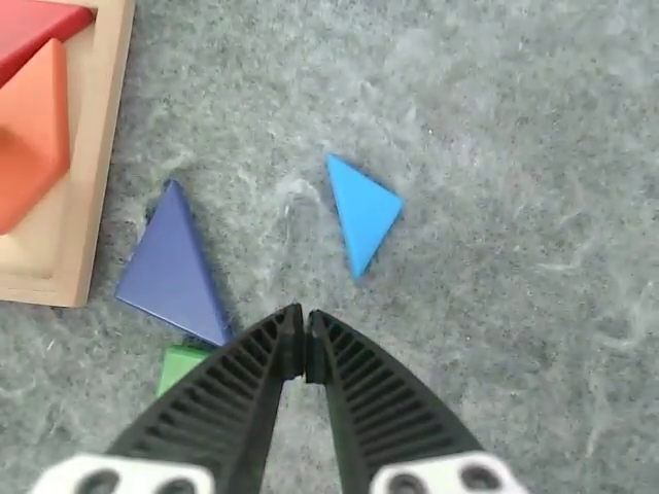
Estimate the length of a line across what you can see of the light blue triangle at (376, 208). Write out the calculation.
True span ≈ 2.5 cm
Edges: (339, 217), (403, 202)
Apparent span = √((403 - 339)² + (217 - 202)²) = 66 px
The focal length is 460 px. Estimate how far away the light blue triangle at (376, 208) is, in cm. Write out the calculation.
Distance = focal length · true span / apparent span = 460 · 2.5 / 66 = 17.4 cm
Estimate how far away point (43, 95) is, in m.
0.171
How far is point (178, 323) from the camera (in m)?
0.168
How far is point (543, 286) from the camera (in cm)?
18.3
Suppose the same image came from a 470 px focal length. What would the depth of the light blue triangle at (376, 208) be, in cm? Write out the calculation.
Distance = focal length · true span / apparent span = 470 · 2.5 / 66 = 17.8 cm
